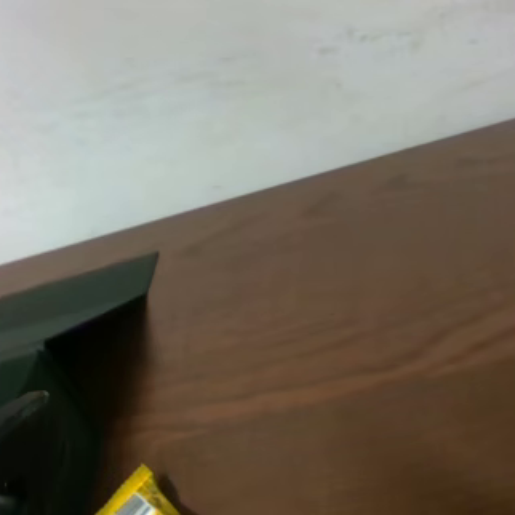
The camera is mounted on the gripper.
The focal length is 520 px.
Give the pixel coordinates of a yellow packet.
(131, 506)
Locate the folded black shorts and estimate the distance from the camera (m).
I don't see any folded black shorts in this image.
